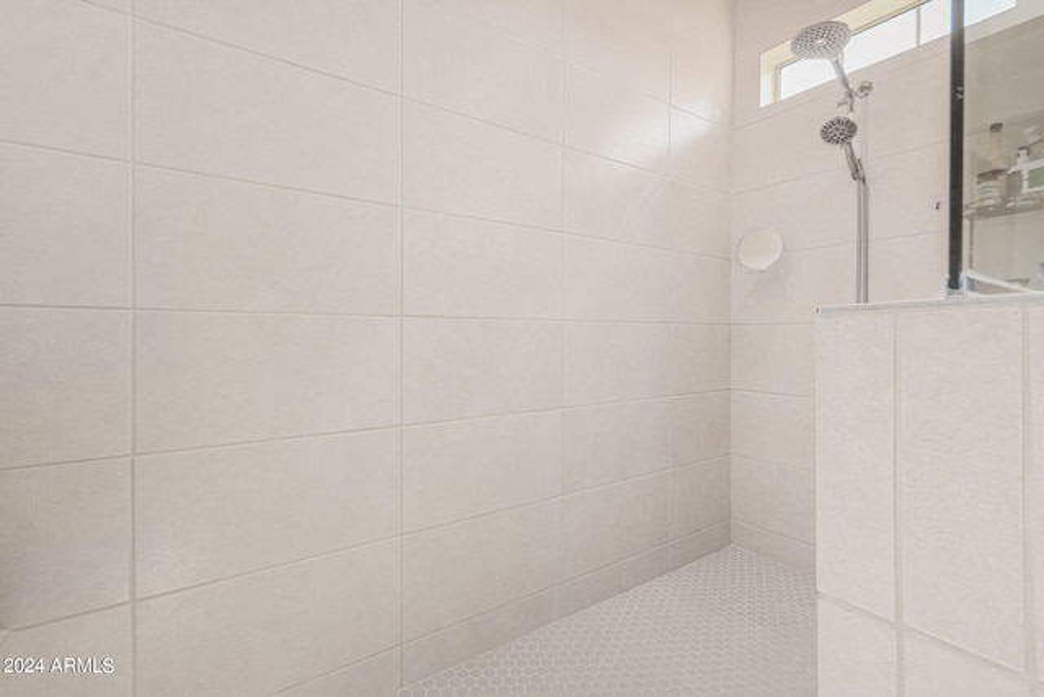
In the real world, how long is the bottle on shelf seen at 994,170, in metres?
0.22 m
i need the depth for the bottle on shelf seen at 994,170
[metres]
1.64 m
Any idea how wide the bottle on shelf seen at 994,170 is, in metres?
0.07 m
